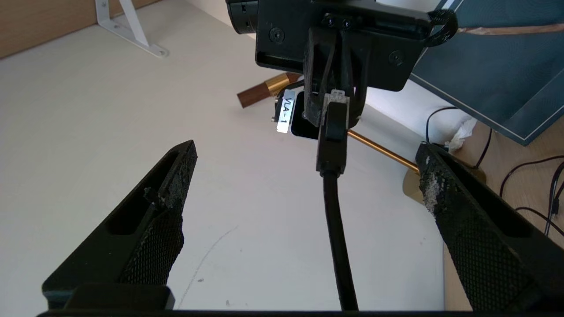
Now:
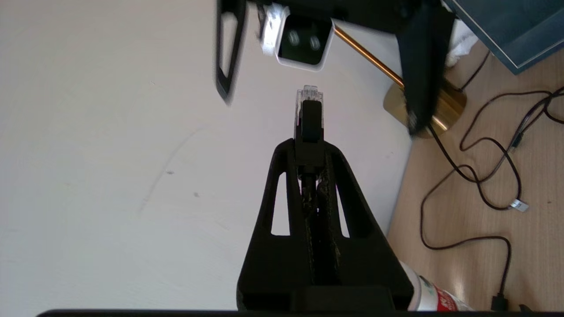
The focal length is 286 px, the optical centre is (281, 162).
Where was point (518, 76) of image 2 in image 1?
[528, 147]
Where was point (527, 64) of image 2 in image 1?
[532, 135]
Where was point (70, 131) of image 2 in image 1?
hidden
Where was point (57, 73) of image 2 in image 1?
[102, 193]
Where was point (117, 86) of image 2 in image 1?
hidden
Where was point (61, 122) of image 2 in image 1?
hidden
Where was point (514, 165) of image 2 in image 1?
[562, 231]
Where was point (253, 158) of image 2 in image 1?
[283, 257]
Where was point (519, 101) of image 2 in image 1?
[539, 168]
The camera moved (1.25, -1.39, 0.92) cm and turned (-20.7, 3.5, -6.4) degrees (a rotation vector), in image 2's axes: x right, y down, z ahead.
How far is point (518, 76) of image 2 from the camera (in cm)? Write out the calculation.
In image 1: (528, 147)
Lens distortion: small
With the camera's turn undone = (528, 147) rotated by (20.7, -3.5, 6.4) degrees = (520, 69)
Disparity in y = 69 - 76 = -7 px, too small to triangulate
Estimated depth ~ 47.2 cm
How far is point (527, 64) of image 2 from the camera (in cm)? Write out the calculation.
In image 1: (532, 135)
Lens distortion: small
With the camera's turn undone = (532, 135) rotated by (20.7, -3.5, 6.4) degrees = (529, 57)
Disparity in y = 57 - 64 = -7 px, too small to triangulate
Estimated depth ~ 46.3 cm
